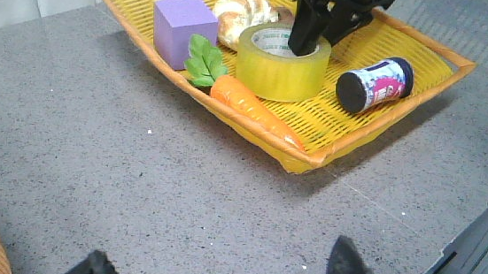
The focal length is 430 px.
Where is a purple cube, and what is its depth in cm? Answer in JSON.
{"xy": [180, 19], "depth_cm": 50.8}
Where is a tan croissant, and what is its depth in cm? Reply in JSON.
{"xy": [236, 14], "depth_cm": 56.7}
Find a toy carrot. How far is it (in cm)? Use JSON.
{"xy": [207, 70], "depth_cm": 49.9}
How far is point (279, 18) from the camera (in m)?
0.611
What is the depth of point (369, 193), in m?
0.425
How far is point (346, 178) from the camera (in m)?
0.439
